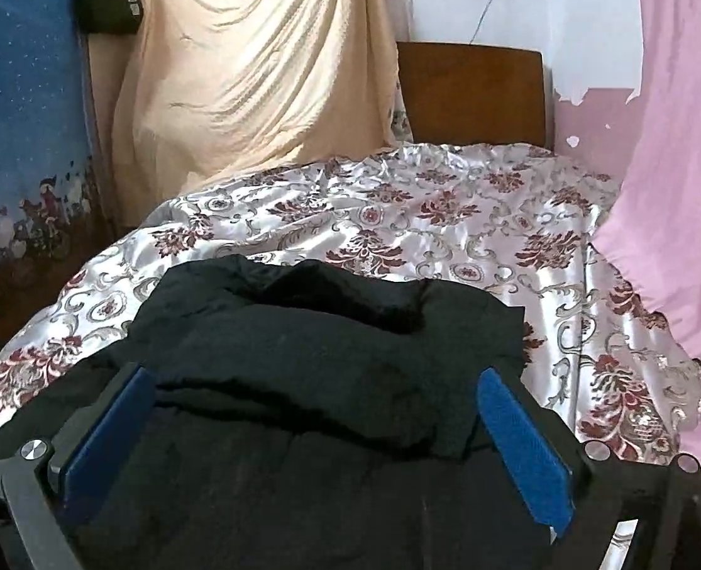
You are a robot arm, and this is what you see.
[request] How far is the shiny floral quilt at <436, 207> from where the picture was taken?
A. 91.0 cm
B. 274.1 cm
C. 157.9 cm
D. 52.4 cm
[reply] A. 91.0 cm
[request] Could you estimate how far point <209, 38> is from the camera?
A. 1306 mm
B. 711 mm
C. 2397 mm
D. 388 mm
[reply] A. 1306 mm
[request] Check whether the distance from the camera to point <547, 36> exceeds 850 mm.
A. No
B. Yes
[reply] B. Yes
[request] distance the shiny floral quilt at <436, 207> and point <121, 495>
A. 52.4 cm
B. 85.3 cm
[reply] B. 85.3 cm
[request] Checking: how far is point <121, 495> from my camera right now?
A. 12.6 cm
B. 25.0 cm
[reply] B. 25.0 cm
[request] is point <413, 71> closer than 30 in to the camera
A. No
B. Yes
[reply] A. No
